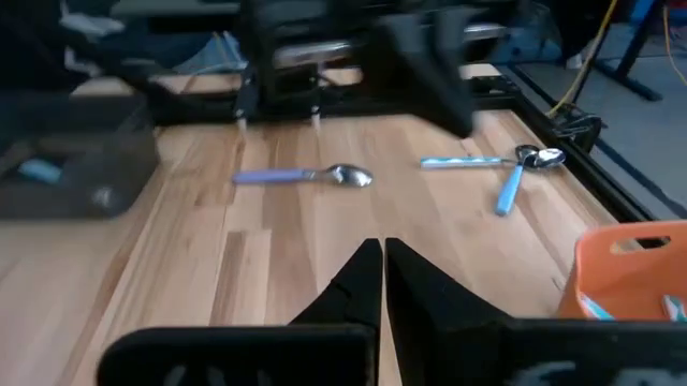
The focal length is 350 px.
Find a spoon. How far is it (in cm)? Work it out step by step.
Location: (345, 175)
Edges: (237, 172), (371, 176)
Size in pixels = sqrt((371 - 237)**2 + (176 - 172)**2) = 134 px
Actual size ~ 16.2 cm
Distance = focal length * actual size / size in pixels = 350 * 16.2 / 134 = 42.3 cm
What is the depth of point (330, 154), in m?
0.456
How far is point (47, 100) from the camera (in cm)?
44.2
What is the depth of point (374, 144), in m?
0.473
